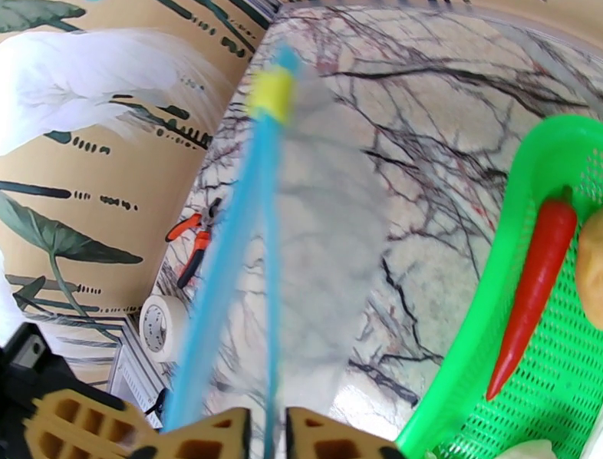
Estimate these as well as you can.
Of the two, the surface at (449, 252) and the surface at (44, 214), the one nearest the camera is the surface at (449, 252).
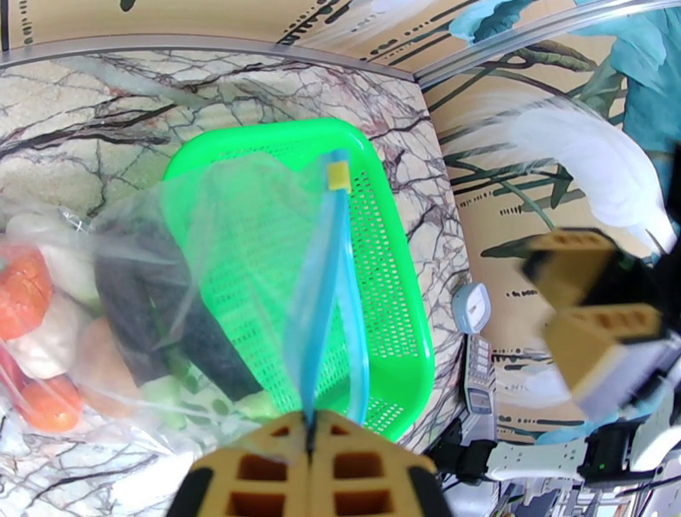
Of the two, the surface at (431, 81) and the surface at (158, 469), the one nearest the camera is the surface at (158, 469).
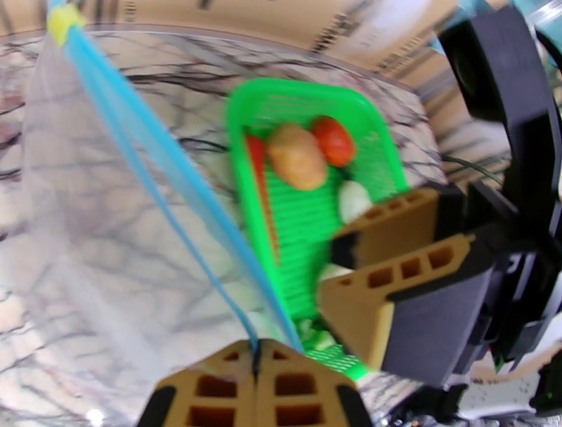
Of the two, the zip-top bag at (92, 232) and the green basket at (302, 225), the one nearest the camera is the zip-top bag.
